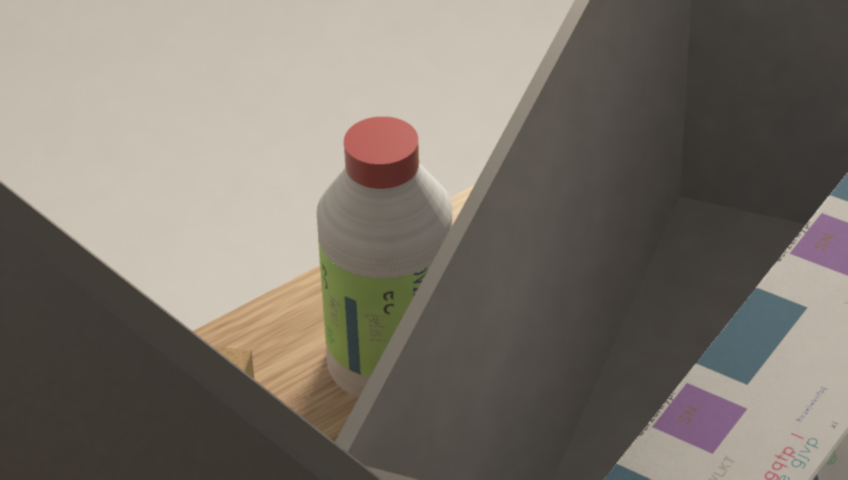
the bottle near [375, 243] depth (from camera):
40.0 inches
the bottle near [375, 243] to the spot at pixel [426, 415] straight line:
7.8 inches
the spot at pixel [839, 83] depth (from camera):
42.8 inches
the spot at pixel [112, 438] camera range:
20.4 inches
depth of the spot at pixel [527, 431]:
38.2 inches
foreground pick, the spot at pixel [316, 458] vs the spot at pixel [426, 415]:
the spot at pixel [316, 458]
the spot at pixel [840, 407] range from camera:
32.5 inches
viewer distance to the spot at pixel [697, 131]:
44.6 inches
